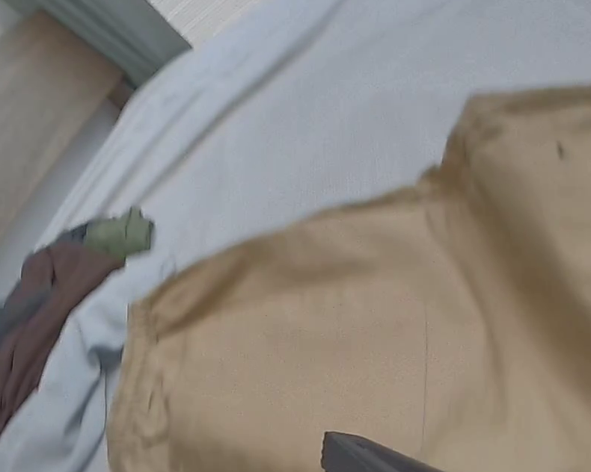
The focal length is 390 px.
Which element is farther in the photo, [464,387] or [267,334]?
[267,334]

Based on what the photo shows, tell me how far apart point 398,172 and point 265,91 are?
0.31 metres

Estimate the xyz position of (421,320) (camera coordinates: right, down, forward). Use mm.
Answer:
(64, 41, 200)

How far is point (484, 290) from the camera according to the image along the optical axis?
0.672 feet

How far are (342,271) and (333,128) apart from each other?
0.20 meters

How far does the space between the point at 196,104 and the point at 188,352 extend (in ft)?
1.92

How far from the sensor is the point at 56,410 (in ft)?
0.95

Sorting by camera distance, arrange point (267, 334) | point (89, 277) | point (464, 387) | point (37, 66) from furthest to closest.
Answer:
point (37, 66) > point (89, 277) > point (267, 334) > point (464, 387)

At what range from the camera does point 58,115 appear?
0.97m

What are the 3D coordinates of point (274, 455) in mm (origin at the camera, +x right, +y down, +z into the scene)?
(-4, 98, 166)

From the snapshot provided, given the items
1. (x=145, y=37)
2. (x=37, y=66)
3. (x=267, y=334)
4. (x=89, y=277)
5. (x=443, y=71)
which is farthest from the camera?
(x=145, y=37)

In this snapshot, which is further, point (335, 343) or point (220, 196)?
point (220, 196)

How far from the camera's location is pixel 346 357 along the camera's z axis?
19.7cm

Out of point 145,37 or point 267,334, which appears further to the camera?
point 145,37

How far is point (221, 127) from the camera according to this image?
0.57 metres

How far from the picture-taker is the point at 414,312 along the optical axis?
20.5 centimetres

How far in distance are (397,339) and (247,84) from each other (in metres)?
0.52

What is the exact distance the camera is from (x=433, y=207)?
0.826 ft

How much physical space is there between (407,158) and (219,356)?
0.665 ft

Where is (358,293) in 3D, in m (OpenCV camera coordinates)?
(0.037, 0.032, 0.230)

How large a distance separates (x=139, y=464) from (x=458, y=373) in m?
0.19

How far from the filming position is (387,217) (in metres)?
0.25

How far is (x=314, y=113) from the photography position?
1.429ft
